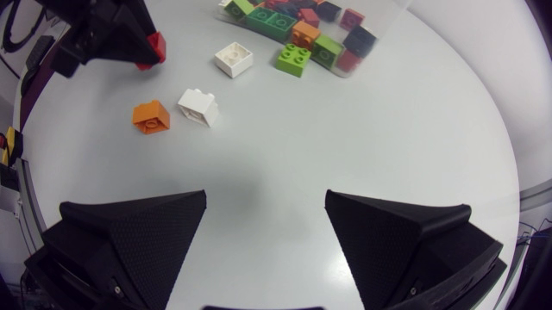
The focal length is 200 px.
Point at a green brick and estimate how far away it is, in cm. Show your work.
Position in the image: (294, 56)
Opposite edges: (280, 54), (305, 65)
Apparent span = sqrt((305 - 280)**2 + (65 - 54)**2) = 27 px
Physical span ~ 3.0 cm
Depth = focal length * physical span / apparent span = 200 * 3.0 / 27 = 22.2 cm
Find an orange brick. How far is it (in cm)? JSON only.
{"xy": [150, 114], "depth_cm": 16.6}
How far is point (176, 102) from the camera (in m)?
0.205
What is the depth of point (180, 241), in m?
0.072
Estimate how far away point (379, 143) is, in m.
0.198
